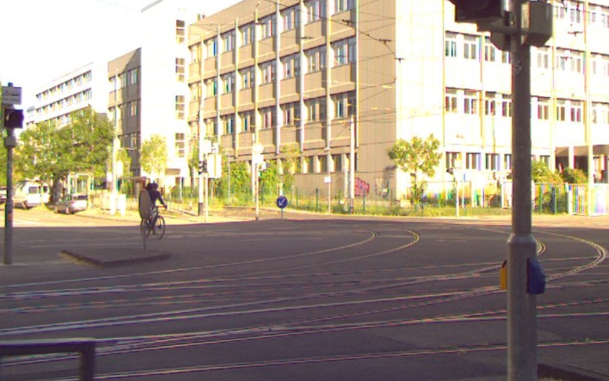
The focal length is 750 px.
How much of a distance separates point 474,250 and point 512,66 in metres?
13.8

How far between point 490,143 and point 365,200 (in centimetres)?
1875

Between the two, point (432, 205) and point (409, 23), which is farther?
point (409, 23)

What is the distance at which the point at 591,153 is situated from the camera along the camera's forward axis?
76.5m

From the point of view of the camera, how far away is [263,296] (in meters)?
9.88

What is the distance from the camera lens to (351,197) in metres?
53.7

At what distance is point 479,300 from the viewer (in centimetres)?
991

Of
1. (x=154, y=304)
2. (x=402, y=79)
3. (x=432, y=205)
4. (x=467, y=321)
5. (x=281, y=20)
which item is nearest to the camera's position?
(x=467, y=321)

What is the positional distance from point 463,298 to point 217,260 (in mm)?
6280

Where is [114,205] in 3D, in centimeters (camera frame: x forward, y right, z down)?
(4924, -1261, 94)

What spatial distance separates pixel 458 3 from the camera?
4.21m

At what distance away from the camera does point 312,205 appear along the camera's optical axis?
188 ft

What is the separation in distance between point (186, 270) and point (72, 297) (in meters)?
3.40

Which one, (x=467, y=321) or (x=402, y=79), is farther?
(x=402, y=79)

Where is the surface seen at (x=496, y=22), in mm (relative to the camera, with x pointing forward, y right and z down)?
(4255, 1062, -900)

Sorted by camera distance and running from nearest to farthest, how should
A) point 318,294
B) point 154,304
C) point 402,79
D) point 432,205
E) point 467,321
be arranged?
point 467,321
point 154,304
point 318,294
point 432,205
point 402,79

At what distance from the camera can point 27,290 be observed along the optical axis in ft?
34.1

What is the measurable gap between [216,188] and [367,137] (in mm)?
19906

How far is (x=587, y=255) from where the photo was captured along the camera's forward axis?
55.4ft

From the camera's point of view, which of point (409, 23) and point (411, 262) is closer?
point (411, 262)

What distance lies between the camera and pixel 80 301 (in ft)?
31.0

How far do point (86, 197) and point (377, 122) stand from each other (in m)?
24.6

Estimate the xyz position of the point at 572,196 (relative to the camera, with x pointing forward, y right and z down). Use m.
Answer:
(49.60, 17.13, 0.33)
